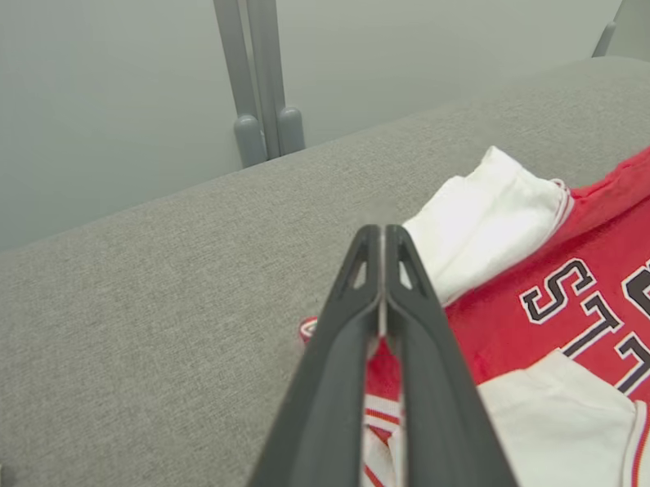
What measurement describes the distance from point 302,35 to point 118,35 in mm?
241

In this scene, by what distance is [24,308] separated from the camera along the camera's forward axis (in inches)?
10.84

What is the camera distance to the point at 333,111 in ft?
2.314

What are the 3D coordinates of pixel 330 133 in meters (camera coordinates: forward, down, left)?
(0.737, -0.206, -0.011)

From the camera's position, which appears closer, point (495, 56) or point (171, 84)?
point (171, 84)

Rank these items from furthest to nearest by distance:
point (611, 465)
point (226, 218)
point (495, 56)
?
point (495, 56) > point (226, 218) > point (611, 465)

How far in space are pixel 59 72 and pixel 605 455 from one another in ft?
2.037

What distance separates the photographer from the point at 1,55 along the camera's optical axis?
1.460 ft

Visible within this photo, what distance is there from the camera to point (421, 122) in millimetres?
424

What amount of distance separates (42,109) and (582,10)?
1096mm

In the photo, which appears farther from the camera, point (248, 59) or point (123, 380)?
point (248, 59)

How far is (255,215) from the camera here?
321 mm

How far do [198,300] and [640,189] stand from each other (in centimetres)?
33.6

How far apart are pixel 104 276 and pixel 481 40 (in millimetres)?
799

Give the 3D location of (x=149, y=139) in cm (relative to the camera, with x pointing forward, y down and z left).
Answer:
(59.1, -15.1, 25.0)

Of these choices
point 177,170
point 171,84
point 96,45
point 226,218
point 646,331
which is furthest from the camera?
point 177,170

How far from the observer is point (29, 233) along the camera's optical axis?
60.1 cm

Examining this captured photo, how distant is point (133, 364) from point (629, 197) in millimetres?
359

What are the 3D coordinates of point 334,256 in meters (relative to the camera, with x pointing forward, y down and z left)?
(0.286, 0.009, -0.008)

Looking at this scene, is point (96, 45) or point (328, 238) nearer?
point (328, 238)

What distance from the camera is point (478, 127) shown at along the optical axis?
1.319 ft

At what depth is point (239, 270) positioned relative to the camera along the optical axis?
282mm

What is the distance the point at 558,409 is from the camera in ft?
0.661
